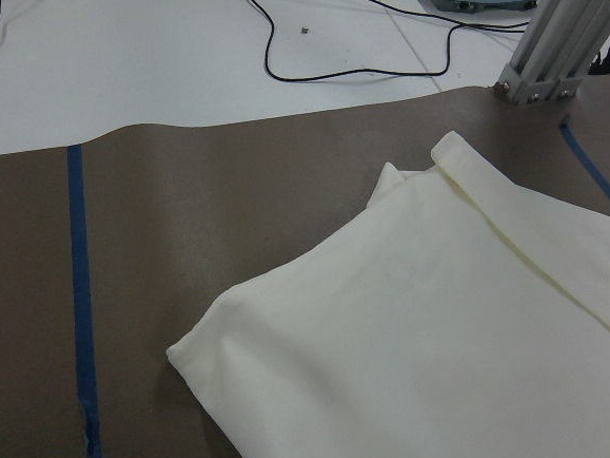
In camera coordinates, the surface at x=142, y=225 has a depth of 33.2 cm.
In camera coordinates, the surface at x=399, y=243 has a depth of 34.2 cm.
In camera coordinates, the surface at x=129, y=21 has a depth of 64.4 cm.
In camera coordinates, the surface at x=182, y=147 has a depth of 37.7 cm.
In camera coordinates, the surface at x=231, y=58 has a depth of 62.1 cm.
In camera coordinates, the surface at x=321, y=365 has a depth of 28.5 cm.
